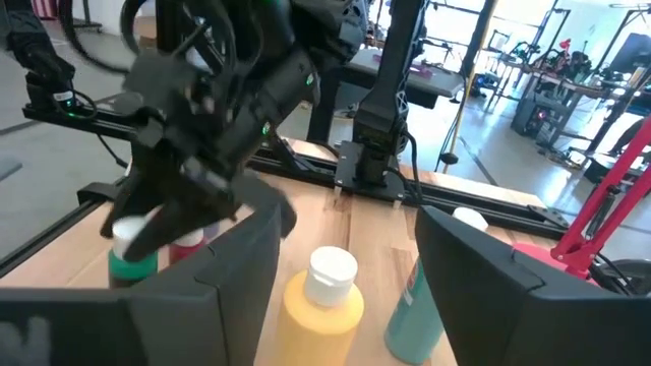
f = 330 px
> In the image, to move the teal paint bottle near (414, 328) to the white cap near (333, 263), is the direction down or up?
1: up
2: down
1
> Compared with 0.013 m, is the white cap near (333, 263) narrower?
1: No
2: Yes
1
> Toward the white cap near (333, 263): does the teal paint bottle near (414, 328) go closer to the camera or farther from the camera?
1: closer
2: farther
1
> The teal paint bottle near (414, 328) stays put; to reach it, must the yellow bottle near (321, 308) move farther from the camera or closer to it?
1: farther
2: closer
1
